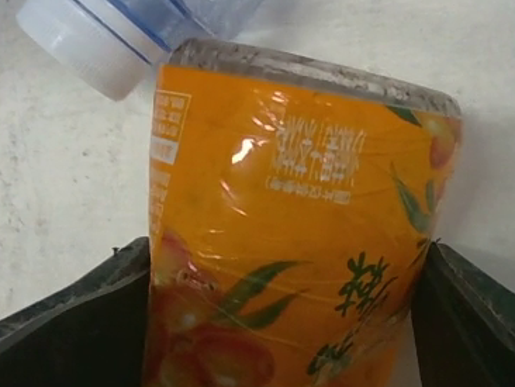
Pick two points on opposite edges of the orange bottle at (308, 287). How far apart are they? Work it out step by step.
True size ≈ 5.0 cm
Edges: (149, 276), (409, 295)
Size in the image = √((409 − 149)² + (295 − 276)²) = 261 px
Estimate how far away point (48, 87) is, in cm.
18.8
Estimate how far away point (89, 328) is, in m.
0.093
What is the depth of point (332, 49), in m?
0.161
